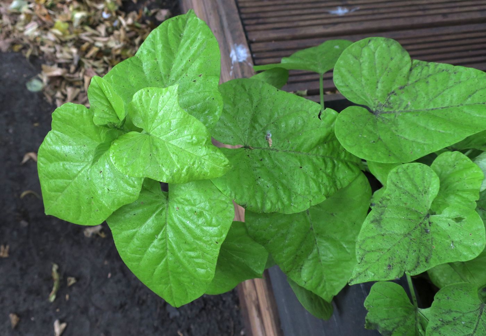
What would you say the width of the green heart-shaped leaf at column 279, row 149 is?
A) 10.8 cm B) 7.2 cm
A
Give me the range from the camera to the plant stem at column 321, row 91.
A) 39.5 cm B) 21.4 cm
A
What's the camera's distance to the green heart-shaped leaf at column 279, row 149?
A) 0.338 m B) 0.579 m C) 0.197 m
A
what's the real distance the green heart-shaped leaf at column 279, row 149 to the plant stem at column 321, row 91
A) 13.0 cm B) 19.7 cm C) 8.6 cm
C
